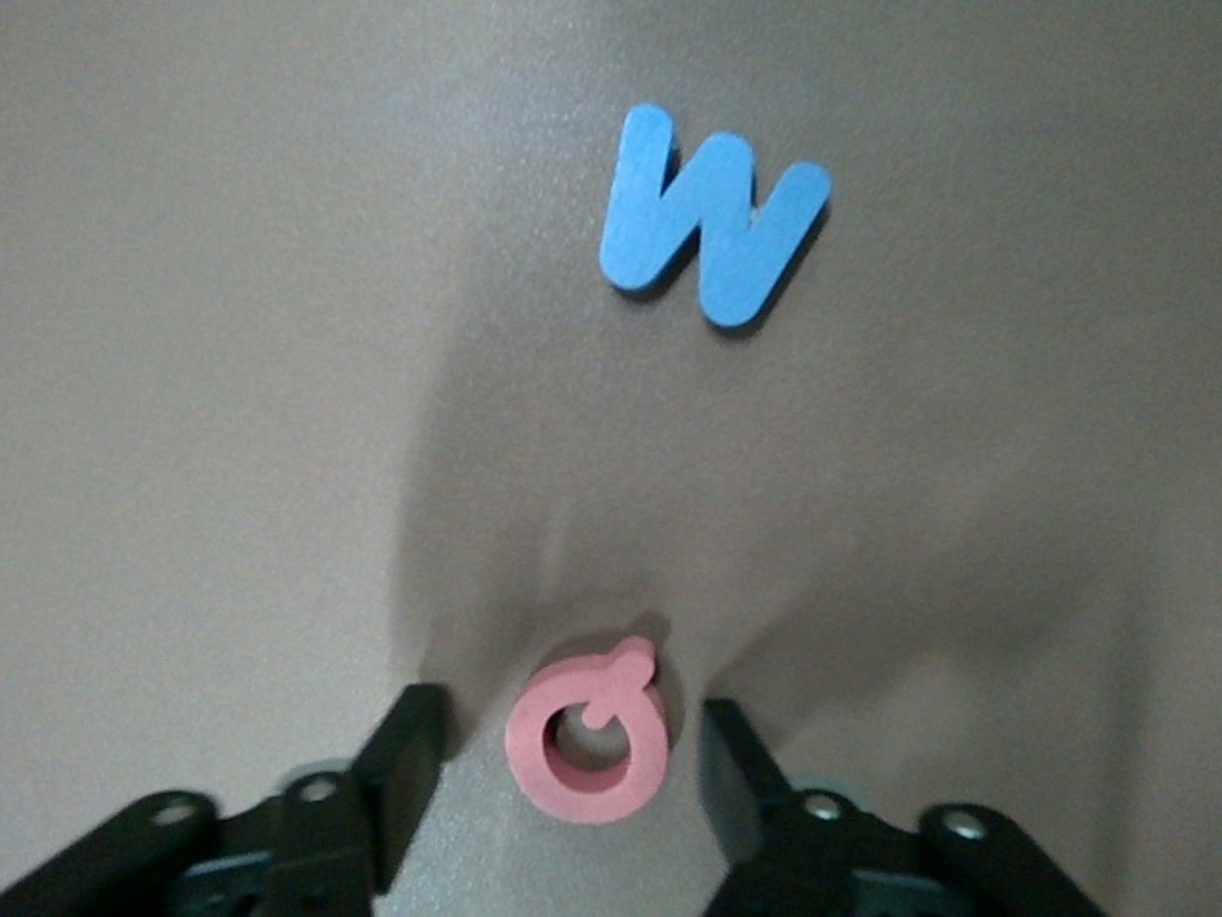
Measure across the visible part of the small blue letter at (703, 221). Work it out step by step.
Actual span ≈ 3.4 cm
Edges: (611, 188), (794, 255)
Apparent span = √((794 - 611)² + (255 - 188)²) = 195 px
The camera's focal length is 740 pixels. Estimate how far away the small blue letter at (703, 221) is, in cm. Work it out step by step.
Distance from the camera = focal length × actual span / apparent span = 740 × 3.4 / 195 = 12.9 cm
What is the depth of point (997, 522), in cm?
13.9
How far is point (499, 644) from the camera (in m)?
0.152
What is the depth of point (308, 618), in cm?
15.6
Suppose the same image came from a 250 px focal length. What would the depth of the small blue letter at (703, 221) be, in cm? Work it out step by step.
Distance from the camera = focal length × actual span / apparent span = 250 × 3.4 / 195 = 4.4 cm
